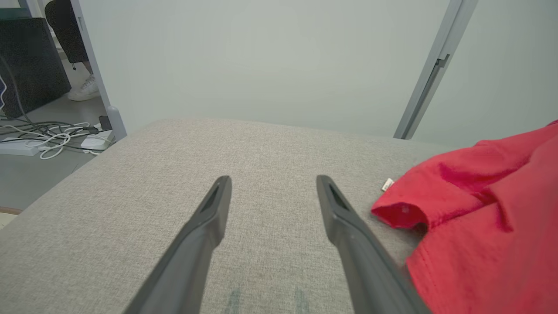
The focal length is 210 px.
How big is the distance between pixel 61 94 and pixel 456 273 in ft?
6.617

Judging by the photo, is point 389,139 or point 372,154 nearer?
point 372,154

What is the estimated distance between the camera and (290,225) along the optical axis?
20.4cm

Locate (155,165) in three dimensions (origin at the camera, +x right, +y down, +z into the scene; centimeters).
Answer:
(-15.9, 1.6, 27.6)

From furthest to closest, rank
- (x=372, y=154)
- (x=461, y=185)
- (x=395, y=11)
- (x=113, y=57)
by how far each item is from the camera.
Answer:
(x=113, y=57) → (x=395, y=11) → (x=372, y=154) → (x=461, y=185)

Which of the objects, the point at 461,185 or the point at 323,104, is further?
the point at 323,104

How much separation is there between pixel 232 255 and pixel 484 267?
0.601ft

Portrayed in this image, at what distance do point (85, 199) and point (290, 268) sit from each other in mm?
230

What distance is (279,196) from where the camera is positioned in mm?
235

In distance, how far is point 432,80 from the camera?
1.983 feet

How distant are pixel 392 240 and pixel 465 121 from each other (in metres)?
0.686

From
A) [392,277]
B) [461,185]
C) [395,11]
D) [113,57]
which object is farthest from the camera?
[113,57]

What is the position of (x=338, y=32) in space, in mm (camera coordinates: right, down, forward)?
(155, -316, 552)

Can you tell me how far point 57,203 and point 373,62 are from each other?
69.0 centimetres

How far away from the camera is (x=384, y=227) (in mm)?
209

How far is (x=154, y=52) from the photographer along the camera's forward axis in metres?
0.616

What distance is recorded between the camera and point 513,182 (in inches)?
7.84

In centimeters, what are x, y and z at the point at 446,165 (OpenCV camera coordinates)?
(19.6, 1.3, 24.7)

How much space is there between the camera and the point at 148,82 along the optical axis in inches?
26.38

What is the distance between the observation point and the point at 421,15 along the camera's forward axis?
20.19 inches

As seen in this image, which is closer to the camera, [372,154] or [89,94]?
[372,154]

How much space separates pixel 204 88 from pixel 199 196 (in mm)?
522

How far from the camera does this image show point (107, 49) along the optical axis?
62.0 centimetres
